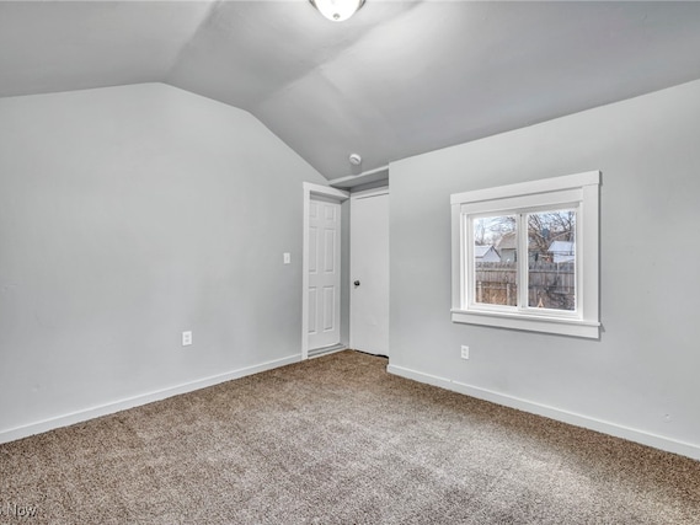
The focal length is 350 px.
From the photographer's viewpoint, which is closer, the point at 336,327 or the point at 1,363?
the point at 1,363

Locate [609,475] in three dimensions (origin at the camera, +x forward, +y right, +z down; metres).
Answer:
(1.75, 1.36, 1.11)

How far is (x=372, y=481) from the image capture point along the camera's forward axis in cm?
175

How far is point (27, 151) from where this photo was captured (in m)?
2.29

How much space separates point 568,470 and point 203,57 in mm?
3454

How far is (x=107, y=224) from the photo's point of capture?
8.49 feet

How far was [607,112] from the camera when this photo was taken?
2147 mm

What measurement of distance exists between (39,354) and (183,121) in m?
2.01

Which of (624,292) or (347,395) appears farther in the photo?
(347,395)

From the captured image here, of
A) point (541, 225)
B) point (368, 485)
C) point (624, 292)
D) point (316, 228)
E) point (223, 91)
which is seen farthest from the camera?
point (316, 228)

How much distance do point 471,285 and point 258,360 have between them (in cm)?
218

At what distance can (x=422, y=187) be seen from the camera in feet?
10.4

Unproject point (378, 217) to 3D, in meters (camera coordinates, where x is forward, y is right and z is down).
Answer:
(4.06, 0.34, -0.54)

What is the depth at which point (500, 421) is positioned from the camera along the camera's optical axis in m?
2.37

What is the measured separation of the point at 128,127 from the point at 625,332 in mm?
3742

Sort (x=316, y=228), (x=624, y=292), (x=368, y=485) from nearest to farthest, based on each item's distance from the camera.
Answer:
(x=368, y=485), (x=624, y=292), (x=316, y=228)

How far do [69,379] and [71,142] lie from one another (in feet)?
5.35

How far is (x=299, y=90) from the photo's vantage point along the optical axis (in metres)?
2.89

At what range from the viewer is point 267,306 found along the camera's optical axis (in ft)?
11.7

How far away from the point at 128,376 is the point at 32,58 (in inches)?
83.2

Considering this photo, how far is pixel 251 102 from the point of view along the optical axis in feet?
10.5

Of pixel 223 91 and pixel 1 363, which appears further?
pixel 223 91

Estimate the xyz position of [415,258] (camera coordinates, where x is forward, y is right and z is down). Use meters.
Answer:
(3.25, 0.62, -0.04)
